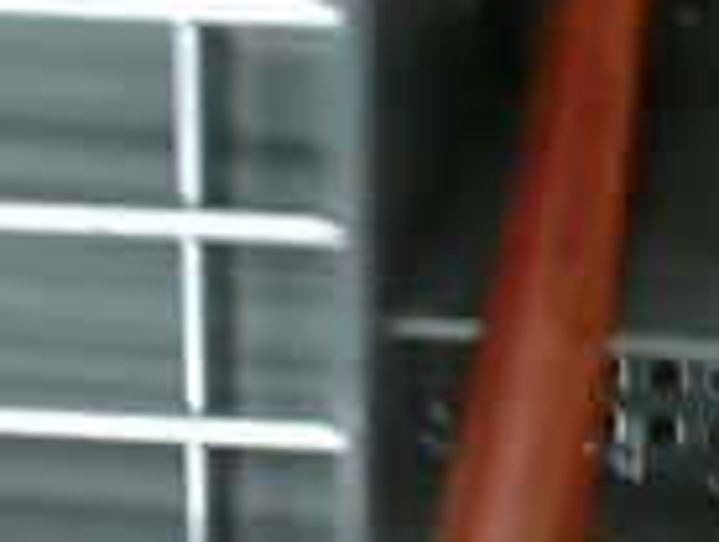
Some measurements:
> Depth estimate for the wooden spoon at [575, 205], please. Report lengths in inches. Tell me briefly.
Around 4.6 inches.
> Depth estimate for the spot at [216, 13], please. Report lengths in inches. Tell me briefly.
Around 8.2 inches.
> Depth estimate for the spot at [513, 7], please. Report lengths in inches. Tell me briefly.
Around 7.7 inches.
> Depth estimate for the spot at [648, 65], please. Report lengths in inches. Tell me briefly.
Around 7.7 inches.
